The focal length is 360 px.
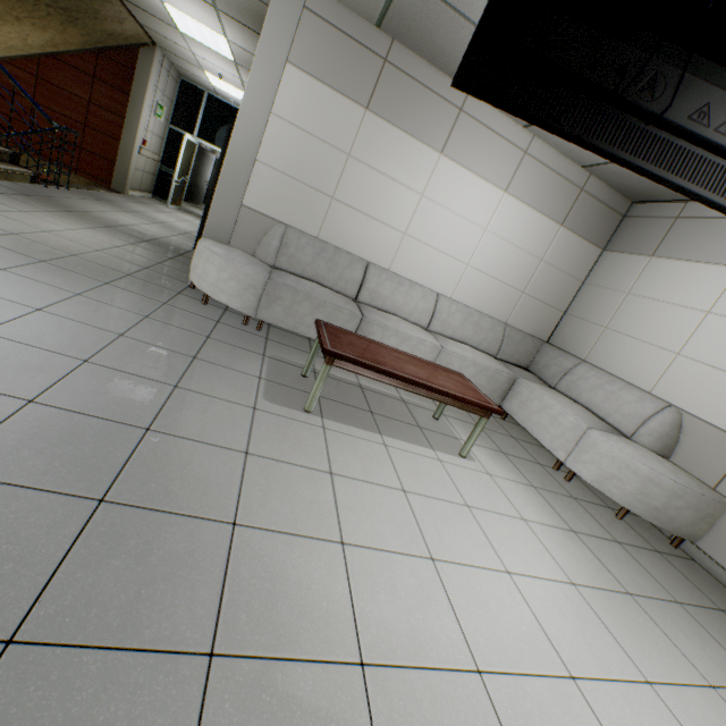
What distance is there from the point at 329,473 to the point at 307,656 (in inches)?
39.2

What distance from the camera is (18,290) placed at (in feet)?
8.33

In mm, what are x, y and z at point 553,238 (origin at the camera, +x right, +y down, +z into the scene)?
(2640, -1726, 5043)

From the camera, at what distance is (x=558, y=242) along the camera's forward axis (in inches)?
200

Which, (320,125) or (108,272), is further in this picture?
(320,125)

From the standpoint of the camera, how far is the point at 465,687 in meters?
1.31

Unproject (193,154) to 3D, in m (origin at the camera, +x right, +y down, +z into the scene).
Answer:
(-4.88, -5.99, 10.45)

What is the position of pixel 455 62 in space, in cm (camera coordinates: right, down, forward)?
(96, -311, 376)

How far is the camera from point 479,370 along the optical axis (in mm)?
4566

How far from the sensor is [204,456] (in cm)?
183

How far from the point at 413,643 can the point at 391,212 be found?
4.30 metres

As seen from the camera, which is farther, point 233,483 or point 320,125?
point 320,125

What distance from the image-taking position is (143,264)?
4328 millimetres

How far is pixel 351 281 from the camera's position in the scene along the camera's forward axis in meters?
4.48

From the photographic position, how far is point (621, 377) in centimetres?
442

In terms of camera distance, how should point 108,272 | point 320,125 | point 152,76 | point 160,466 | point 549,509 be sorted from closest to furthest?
point 160,466, point 549,509, point 108,272, point 320,125, point 152,76

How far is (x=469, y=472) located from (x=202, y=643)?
7.47 ft

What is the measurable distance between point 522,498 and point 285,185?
159 inches

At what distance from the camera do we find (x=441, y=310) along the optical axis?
4902mm

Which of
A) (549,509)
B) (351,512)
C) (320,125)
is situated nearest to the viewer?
(351,512)

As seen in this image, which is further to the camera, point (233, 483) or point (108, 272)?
point (108, 272)

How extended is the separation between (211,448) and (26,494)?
2.41ft

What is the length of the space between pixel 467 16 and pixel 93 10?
7.40 meters
